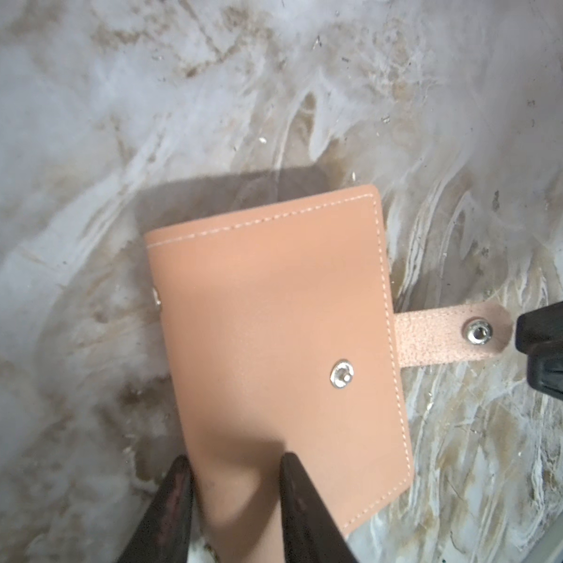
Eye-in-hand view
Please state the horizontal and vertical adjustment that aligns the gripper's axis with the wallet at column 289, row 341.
right 0.6 in, then up 1.4 in
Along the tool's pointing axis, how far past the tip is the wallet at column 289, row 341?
0.4 in
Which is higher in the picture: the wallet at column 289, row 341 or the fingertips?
the wallet at column 289, row 341
